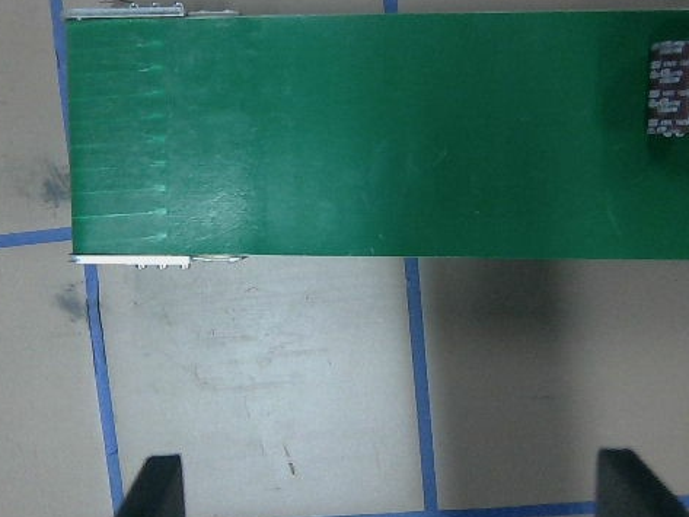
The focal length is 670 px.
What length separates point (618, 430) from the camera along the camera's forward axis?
1.654 feet

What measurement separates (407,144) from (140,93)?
171mm

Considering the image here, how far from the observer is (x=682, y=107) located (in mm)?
392

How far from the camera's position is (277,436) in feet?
1.702

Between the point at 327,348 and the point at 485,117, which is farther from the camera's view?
the point at 327,348

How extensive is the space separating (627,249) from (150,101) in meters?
0.310

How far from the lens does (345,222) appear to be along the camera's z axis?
1.383 feet

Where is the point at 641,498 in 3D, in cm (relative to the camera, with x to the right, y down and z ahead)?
(5.4, 4.4, 12.7)

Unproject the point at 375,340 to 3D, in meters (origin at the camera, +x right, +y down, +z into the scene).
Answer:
(0.023, 0.060, 0.504)

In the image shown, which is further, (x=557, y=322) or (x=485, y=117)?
(x=557, y=322)

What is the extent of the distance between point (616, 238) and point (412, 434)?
0.209m

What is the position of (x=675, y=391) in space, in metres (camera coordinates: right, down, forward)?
(0.240, 0.096, 0.498)

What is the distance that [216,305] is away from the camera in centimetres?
50.7

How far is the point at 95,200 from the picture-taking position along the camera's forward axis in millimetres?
429

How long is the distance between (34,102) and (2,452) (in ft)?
0.898

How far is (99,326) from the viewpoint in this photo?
51.4cm

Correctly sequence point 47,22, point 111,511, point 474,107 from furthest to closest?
point 111,511 → point 47,22 → point 474,107

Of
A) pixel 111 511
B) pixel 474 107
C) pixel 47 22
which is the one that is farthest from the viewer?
pixel 111 511

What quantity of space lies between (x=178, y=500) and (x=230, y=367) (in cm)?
37.4

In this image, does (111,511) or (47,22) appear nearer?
(47,22)

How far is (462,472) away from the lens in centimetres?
51.5

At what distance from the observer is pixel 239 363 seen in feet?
1.681

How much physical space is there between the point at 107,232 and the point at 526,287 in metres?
0.294
